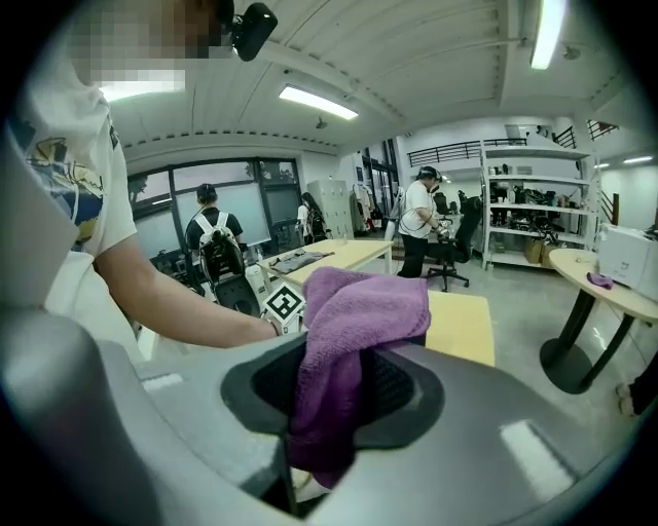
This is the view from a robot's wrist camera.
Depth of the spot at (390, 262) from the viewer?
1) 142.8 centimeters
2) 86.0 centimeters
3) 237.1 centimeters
1) 142.8 centimeters
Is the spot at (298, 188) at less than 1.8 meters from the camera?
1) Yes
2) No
2) No
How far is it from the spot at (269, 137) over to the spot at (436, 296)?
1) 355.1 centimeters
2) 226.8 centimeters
1) 355.1 centimeters
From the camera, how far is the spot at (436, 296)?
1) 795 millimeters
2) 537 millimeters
2) 537 millimeters
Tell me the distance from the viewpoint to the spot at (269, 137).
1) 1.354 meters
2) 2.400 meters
2) 2.400 meters
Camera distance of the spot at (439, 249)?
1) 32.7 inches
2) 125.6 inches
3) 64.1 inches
3) 64.1 inches
